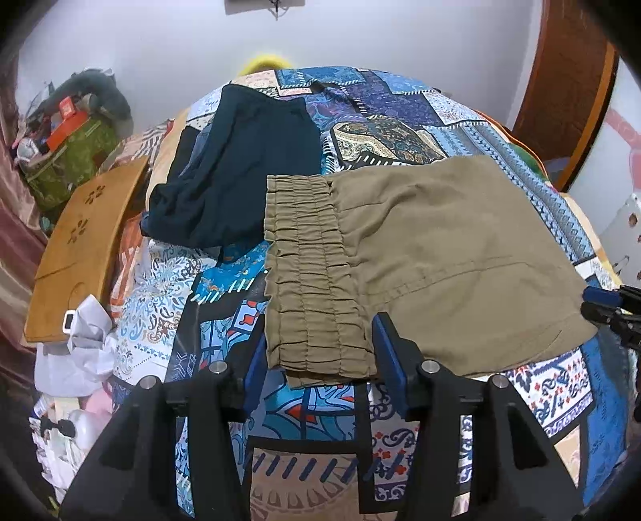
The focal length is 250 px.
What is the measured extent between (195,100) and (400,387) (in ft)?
5.141

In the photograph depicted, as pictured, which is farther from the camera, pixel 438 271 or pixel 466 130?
pixel 466 130

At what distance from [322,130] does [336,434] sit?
17.37 inches

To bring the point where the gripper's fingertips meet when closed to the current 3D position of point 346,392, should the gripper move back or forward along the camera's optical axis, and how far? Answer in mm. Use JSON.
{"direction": "back", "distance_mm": 21}

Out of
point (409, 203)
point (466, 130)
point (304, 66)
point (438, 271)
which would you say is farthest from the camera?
point (304, 66)

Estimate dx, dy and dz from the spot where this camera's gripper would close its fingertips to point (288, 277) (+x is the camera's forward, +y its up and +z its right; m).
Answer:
(0.002, 0.024, -0.018)

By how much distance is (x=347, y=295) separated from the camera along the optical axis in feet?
0.423

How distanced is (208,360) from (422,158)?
379 mm

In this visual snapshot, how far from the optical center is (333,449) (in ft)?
0.293

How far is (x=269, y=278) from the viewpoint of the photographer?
0.428ft

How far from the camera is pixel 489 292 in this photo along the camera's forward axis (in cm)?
13.0

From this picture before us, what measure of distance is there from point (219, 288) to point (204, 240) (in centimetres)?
7.2

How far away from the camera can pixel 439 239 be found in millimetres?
159

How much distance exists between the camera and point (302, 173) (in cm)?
31.3

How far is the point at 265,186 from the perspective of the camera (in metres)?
0.320

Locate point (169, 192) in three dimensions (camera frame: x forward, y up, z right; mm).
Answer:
(268, 85, -198)

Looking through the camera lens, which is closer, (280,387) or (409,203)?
(280,387)

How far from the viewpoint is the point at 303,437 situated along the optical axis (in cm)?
9.8

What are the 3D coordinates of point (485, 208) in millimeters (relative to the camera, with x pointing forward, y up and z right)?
(199, 49, 161)

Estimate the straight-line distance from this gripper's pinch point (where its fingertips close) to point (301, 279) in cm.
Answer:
2.5

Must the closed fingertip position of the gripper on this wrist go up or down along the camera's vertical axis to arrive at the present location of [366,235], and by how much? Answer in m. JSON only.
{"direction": "up", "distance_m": 0.050}

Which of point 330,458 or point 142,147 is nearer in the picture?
point 330,458

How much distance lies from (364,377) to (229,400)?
0.068m

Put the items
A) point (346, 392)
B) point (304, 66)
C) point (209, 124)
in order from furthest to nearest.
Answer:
point (304, 66)
point (209, 124)
point (346, 392)

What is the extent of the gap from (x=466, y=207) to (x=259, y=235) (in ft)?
0.789

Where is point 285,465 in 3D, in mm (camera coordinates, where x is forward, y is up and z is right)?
(89, -103, -18)

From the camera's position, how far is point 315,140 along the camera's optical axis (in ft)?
1.165
